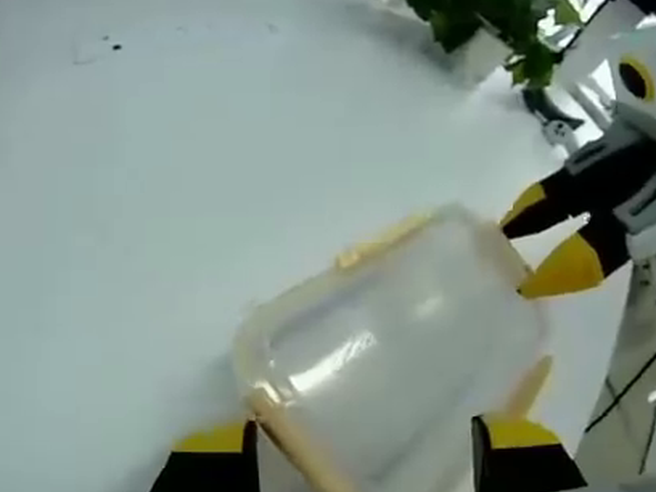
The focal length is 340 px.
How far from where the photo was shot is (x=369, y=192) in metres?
0.286

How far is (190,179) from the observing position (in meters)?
0.229

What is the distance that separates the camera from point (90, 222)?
0.600ft

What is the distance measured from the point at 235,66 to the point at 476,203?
0.986ft

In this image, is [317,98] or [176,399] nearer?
[176,399]

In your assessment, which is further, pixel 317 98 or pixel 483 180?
pixel 483 180

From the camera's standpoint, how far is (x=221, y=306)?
0.190 m

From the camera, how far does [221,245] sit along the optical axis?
0.693 feet

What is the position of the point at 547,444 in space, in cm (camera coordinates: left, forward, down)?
(-6.0, 6.9, 5.6)

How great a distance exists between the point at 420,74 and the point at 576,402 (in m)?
0.504

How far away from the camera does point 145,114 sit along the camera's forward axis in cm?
24.4

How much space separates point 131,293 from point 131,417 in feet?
0.228

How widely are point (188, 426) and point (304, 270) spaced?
0.121 meters

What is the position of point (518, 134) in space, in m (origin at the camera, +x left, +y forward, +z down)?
(-0.339, 0.527, -0.209)

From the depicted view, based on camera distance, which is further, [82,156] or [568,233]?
[568,233]

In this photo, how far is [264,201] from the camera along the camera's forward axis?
242 millimetres

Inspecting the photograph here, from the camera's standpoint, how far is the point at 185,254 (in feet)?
0.651
